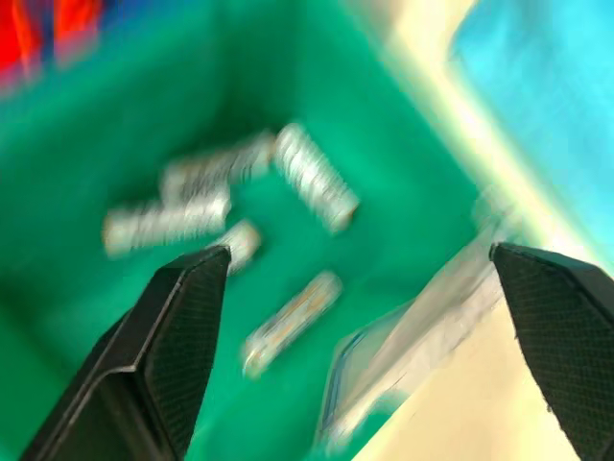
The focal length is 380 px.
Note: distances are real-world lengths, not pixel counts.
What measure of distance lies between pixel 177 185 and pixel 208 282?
0.10 meters

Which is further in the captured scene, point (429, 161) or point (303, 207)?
point (303, 207)

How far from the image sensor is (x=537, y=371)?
0.08m

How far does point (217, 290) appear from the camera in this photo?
91mm

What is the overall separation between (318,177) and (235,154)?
0.04 meters

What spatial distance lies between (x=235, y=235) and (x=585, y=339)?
0.14 m

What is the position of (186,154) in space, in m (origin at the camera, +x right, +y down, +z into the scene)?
(-0.051, -0.033, 0.166)

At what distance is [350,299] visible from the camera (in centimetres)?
18.6

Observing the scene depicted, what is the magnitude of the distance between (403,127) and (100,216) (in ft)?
0.41

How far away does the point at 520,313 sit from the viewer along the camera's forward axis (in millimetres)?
88

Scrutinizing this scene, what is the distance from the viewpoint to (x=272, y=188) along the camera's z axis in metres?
0.19

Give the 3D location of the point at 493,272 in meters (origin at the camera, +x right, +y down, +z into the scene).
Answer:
(0.063, 0.014, 0.123)

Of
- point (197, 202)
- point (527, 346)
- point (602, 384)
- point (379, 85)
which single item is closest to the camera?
point (602, 384)

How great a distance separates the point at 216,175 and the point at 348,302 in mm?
88

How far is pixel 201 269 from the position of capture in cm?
8.0

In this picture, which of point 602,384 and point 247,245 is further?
point 247,245

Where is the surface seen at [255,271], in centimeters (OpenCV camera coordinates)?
(-2.2, 1.9, 18.0)

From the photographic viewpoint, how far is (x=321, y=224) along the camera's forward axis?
0.19 meters

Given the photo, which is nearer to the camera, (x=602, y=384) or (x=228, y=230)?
(x=602, y=384)

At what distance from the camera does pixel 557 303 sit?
7.4 cm

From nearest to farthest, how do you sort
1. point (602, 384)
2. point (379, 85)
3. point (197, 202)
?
1. point (602, 384)
2. point (379, 85)
3. point (197, 202)

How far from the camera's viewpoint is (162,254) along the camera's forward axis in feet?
0.56

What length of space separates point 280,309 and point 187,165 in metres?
0.08
